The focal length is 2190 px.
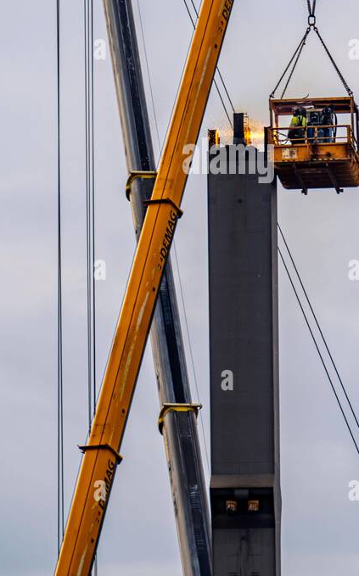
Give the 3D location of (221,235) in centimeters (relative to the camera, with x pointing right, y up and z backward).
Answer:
(104, 131, -5454)

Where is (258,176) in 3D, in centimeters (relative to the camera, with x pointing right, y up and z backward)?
(198, 278, -5471)

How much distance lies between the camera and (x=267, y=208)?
54.7m

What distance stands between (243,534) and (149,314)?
19.2 feet

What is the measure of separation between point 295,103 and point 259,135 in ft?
4.32

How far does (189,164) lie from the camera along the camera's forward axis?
182ft

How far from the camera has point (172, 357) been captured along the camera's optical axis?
6061cm

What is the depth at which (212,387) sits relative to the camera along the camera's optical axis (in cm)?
5395

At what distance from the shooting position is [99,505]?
51.7 m

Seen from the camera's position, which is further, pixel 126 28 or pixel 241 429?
pixel 126 28

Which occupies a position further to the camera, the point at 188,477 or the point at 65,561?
the point at 188,477

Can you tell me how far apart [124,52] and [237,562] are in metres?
16.9

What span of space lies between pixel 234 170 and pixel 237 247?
197cm

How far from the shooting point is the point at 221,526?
176 feet

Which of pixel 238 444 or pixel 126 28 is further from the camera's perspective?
pixel 126 28

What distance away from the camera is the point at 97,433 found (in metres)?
52.1

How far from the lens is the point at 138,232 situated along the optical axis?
6465 centimetres

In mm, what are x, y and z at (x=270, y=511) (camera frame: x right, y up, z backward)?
(2215, -5457, -53538)

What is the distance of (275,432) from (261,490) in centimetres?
158

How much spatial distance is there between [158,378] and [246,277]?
303 inches

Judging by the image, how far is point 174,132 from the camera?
55154mm
